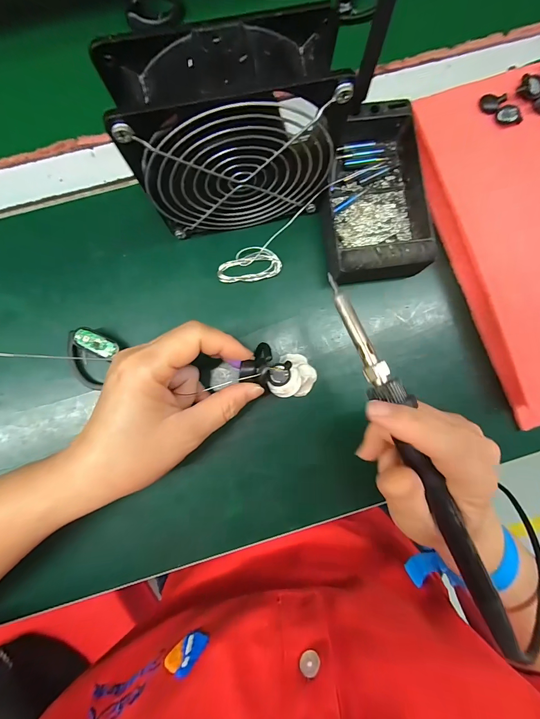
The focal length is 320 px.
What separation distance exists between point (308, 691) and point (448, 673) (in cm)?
8.4

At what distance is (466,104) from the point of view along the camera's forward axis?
0.244 meters

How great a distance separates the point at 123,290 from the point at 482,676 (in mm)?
344

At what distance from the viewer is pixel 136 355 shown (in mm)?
173

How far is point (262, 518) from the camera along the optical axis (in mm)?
250

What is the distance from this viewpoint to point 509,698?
178 mm

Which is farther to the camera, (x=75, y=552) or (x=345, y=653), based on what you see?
(x=75, y=552)

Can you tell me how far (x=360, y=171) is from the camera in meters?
0.255

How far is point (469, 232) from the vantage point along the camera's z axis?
237mm

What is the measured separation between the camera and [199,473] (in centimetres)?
25.1

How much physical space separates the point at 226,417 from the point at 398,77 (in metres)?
0.313

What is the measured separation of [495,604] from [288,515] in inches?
5.26

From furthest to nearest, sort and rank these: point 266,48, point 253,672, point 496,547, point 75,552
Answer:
1. point 75,552
2. point 496,547
3. point 253,672
4. point 266,48

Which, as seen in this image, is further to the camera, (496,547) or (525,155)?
(525,155)

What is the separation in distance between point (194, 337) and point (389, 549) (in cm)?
24.1

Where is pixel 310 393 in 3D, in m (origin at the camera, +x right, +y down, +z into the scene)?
(0.033, 0.028, 0.260)

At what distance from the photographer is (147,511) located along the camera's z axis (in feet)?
0.801

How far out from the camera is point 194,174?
0.186 metres

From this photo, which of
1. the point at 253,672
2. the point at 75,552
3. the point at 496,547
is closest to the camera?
the point at 253,672

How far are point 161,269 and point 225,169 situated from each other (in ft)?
0.337

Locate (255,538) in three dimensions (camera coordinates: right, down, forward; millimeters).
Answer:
(-11, 137, 250)

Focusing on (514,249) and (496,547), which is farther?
(514,249)

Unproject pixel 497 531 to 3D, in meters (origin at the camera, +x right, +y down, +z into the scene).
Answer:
(0.152, 0.115, 0.216)
